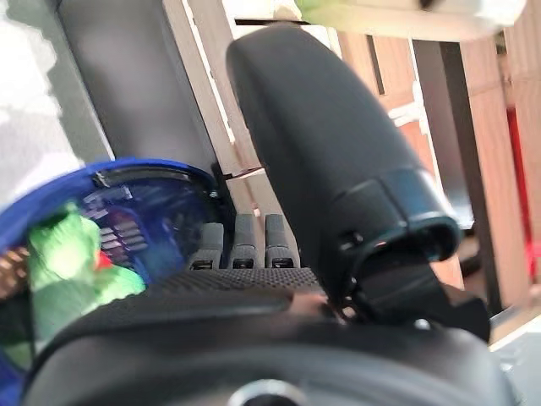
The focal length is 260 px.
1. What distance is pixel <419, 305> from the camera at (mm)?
about 57 millimeters
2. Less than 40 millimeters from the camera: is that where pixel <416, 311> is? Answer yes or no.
no
